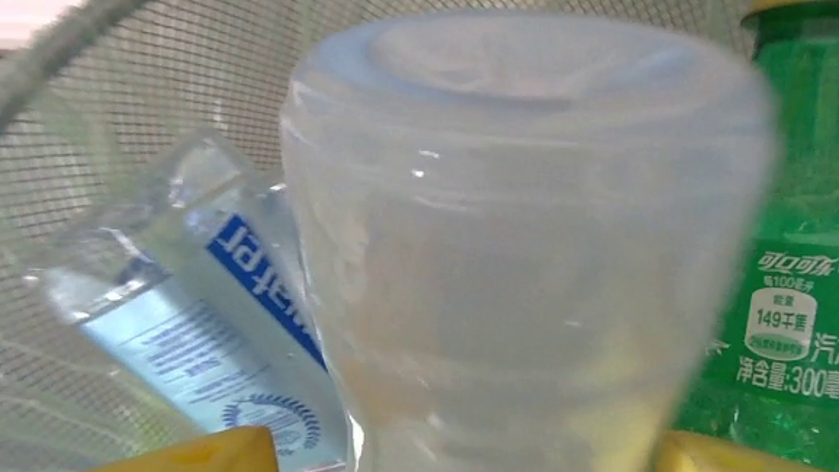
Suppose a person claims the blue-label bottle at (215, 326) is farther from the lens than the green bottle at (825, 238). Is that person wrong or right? right
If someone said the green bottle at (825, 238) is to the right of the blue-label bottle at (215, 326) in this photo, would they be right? yes
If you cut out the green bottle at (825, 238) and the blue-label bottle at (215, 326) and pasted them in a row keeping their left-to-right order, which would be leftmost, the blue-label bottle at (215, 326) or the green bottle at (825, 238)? the blue-label bottle
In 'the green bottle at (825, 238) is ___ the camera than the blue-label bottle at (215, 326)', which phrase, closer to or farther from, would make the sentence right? closer to
